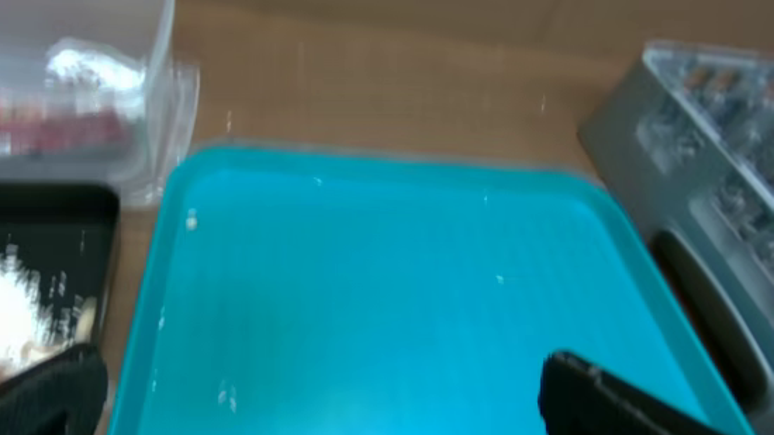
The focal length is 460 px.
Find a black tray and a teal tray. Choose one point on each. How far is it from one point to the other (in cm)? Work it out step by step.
Black tray: at (52, 218), depth ≈ 33.7 cm
Teal tray: at (372, 287), depth ≈ 34.9 cm
Difference in the image plane ≈ 24.4 cm
Depth difference = 34.9 - 33.7 = 1.2 cm
Distance = √(difference in the image plane² + depth difference²) = √(24.4² + 1.2²) = 24.4 cm
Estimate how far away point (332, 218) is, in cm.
38.7
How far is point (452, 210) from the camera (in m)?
0.414
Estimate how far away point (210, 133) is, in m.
0.432
